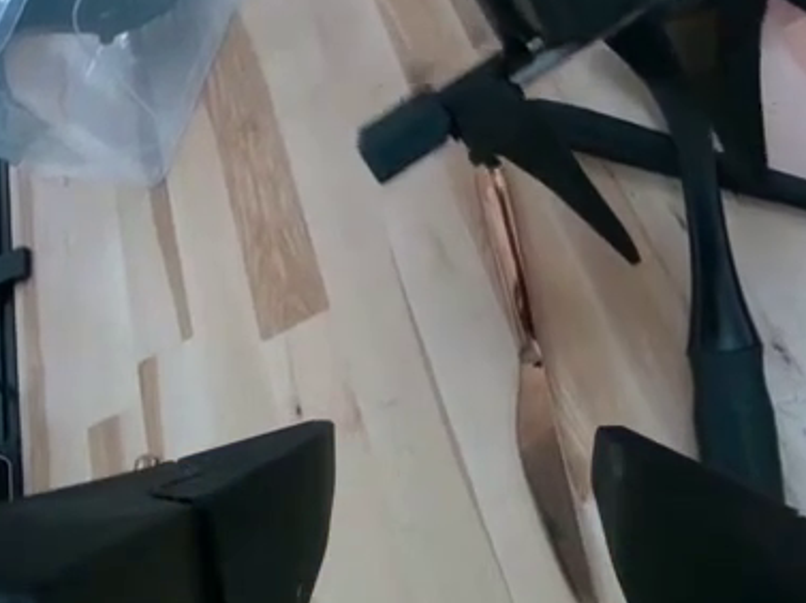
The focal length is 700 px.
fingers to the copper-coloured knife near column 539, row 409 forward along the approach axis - 191 millimetres
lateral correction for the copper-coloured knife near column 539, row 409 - right
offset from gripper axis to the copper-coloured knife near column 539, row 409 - right by 53 millimetres, down by 88 millimetres
